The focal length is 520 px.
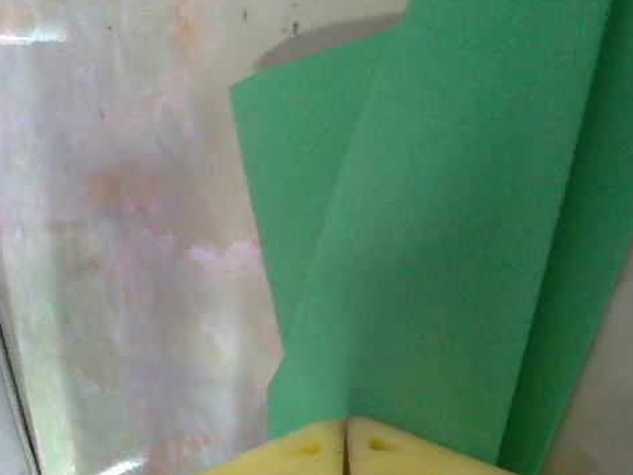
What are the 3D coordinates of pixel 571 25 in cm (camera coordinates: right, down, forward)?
(3.0, -2.5, 6.0)

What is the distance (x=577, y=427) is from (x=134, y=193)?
5.78 inches

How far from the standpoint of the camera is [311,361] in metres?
0.10

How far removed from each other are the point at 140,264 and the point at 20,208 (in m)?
0.17

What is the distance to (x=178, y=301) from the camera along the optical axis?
164 millimetres

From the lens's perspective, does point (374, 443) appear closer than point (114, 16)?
Yes

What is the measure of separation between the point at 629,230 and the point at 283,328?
0.08 metres

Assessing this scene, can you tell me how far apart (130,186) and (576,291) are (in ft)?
0.48

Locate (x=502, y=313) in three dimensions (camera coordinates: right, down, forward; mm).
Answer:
(27, 11, 73)

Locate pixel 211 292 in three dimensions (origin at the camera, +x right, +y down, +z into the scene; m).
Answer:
(-0.029, 0.015, 0.146)

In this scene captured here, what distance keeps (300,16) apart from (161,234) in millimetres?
90

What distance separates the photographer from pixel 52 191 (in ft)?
0.81

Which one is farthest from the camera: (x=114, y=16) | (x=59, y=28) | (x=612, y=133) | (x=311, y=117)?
(x=59, y=28)

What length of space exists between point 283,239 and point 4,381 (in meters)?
0.44

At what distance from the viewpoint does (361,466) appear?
0.234 feet

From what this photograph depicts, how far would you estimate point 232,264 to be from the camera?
13.4cm

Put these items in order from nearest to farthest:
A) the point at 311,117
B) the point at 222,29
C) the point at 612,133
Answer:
the point at 612,133, the point at 311,117, the point at 222,29

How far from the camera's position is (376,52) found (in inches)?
3.26

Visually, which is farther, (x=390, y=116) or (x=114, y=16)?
(x=114, y=16)

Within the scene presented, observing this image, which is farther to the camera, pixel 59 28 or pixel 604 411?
pixel 59 28

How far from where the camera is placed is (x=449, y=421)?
0.08 meters

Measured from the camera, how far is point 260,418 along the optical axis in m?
0.14

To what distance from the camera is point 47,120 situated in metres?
0.23
